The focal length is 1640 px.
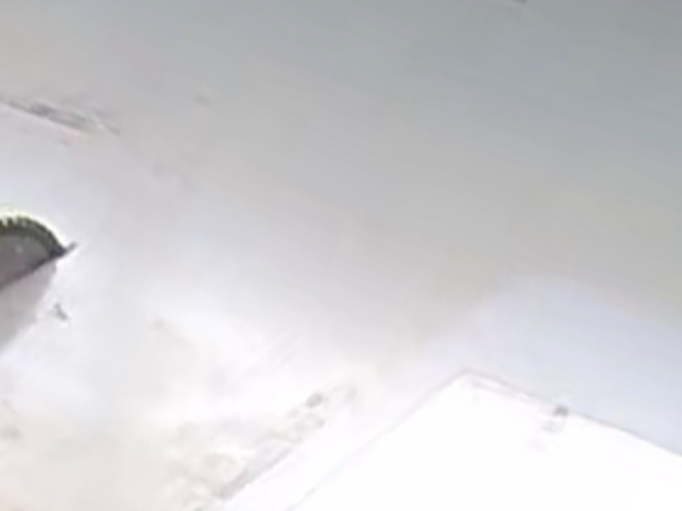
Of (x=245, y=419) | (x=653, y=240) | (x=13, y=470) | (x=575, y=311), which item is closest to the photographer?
(x=13, y=470)

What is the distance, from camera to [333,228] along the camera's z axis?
1.278 metres

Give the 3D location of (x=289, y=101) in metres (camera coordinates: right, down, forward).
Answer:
(-0.042, -0.128, 1.370)

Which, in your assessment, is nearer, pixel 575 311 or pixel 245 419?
pixel 245 419

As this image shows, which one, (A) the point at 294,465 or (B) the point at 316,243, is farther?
(B) the point at 316,243

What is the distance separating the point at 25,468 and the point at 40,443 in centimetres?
1.4

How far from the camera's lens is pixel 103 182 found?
1.139 m

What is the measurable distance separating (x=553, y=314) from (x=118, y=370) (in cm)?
44.4

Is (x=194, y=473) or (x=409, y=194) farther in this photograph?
(x=409, y=194)

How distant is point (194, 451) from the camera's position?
0.777 m

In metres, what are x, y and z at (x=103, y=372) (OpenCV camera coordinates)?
(-0.121, 0.060, 0.837)

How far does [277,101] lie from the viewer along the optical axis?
4.490ft

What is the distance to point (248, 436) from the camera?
821mm

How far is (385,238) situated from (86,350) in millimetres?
452

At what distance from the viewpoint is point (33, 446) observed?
75.6cm

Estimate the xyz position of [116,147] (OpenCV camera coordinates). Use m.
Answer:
(-0.158, -0.076, 1.151)

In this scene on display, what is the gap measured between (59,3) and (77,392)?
0.719 meters

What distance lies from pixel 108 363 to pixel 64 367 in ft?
0.083

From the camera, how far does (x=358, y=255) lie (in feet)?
4.185

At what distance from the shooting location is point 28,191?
1149mm

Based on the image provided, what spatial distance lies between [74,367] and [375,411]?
0.155m

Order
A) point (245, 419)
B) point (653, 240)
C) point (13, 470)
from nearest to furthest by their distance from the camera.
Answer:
point (13, 470), point (245, 419), point (653, 240)

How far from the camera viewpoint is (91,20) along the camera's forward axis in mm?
1440
